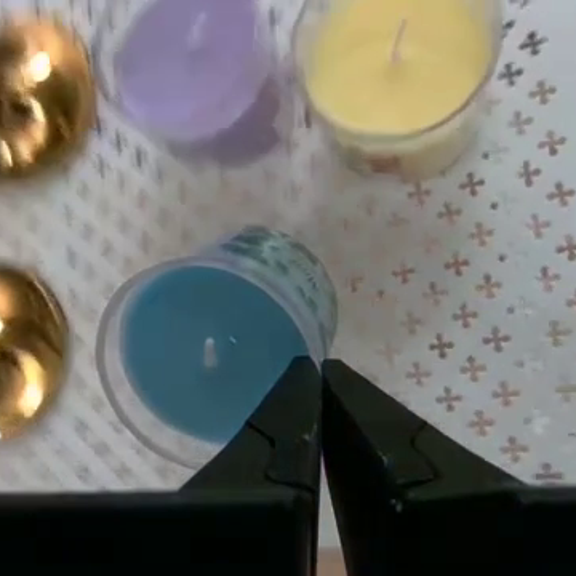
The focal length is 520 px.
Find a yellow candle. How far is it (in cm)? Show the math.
Position in the image: (397, 55)
Endpoints: (306, 88), (479, 88)
Size in the image = 479 - 306 = 173 px
Real size: about 4.3 cm
Depth = focal length * real size / size in the image = 520 * 4.3 / 173 = 12.9 cm
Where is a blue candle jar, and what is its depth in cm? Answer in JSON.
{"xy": [212, 319], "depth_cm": 10.8}
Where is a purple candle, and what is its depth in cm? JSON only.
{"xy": [194, 63], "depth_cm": 15.1}
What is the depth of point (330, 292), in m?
0.161
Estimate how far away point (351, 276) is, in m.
0.167
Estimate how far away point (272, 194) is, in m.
0.177
